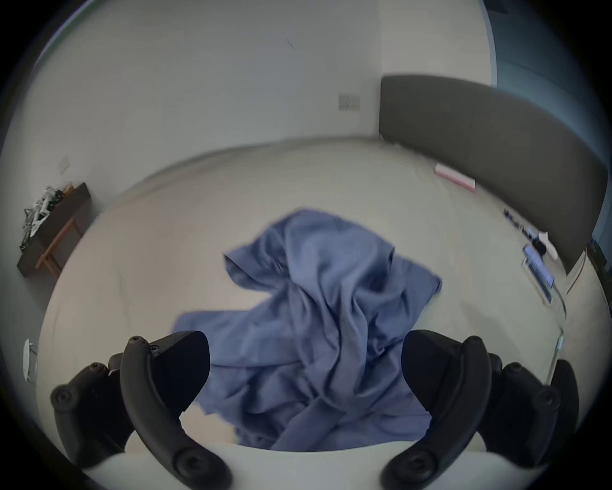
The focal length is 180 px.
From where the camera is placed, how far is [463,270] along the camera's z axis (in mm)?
253

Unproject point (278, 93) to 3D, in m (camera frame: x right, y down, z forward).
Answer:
(-0.169, -0.913, 0.831)

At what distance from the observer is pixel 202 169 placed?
2.411ft

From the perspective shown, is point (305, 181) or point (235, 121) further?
point (235, 121)

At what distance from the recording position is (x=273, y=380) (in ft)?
0.509

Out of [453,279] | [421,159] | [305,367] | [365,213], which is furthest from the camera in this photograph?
[421,159]

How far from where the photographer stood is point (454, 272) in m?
0.251

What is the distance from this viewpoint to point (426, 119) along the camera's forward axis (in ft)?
2.396

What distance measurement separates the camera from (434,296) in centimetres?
22.5

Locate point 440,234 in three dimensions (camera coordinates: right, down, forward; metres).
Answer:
(0.293, -0.024, 0.325)

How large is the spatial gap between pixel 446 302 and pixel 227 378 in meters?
0.312

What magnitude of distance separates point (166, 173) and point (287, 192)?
923mm

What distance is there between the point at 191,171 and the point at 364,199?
0.824m

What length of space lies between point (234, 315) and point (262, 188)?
39.0cm

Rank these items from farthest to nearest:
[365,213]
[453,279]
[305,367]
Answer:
[365,213] > [453,279] > [305,367]

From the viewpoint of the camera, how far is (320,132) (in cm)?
108.0

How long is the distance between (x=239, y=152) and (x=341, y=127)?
726 mm

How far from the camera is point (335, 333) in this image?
0.554 feet

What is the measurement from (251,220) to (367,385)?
0.363m

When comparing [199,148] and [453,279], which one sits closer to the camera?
[453,279]

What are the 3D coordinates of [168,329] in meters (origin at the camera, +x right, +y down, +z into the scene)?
(-0.206, 0.125, 0.202)

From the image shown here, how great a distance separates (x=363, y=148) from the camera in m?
0.845
